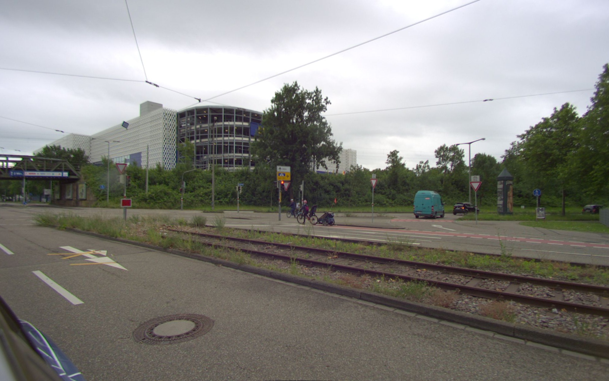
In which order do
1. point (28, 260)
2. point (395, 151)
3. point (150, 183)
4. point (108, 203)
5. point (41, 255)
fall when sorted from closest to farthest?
point (28, 260)
point (41, 255)
point (108, 203)
point (150, 183)
point (395, 151)

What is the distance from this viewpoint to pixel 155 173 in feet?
187

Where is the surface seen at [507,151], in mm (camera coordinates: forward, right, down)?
(75821, 49717, -8867)

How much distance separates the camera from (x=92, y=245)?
10144 mm

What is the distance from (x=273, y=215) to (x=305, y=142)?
724 inches

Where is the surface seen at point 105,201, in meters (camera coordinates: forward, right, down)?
(51.05, -31.30, 1.87)

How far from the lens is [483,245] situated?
1159 cm

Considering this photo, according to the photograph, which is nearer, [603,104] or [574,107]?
[603,104]

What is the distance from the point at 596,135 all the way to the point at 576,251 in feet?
91.4

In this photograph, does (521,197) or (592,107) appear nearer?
(592,107)

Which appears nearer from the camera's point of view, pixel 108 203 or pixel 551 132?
pixel 551 132

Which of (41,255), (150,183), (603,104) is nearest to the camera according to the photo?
(41,255)

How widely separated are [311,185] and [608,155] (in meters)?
41.4

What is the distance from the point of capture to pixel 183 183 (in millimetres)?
55807

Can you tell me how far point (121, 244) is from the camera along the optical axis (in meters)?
10.7

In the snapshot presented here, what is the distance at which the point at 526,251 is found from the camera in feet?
32.7

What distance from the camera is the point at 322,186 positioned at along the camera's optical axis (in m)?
60.9

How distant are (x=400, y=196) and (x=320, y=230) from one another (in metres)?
51.7

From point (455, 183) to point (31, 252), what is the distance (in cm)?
7819

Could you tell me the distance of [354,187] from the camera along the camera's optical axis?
209 feet

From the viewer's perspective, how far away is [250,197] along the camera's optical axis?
5439 centimetres

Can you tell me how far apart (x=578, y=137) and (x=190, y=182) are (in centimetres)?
5370

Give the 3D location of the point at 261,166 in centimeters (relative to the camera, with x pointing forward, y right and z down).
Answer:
(5165, -621, -365)
